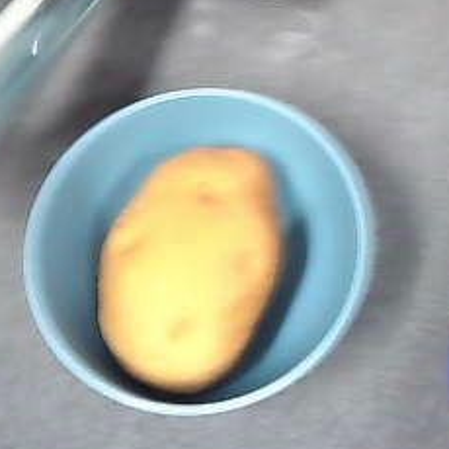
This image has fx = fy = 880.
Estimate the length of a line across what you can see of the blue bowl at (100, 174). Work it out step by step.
Physical size: about 12.1 cm
Opposite edges: (24, 252), (371, 252)
Apparent size = 371 - 24 = 347 px
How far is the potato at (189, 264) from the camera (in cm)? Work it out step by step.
Physical size: about 9.1 cm
Opposite edges: (137, 377), (243, 151)
Apparent size = sqrt((243 - 137)^2 + (377 - 151)^2) = 250 px
Distance from the camera = focal length * physical size / apparent size = 880 * 9.1 / 250 = 32.0 cm
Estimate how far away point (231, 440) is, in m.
0.33
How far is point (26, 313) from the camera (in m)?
0.36
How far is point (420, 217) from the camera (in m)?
0.36
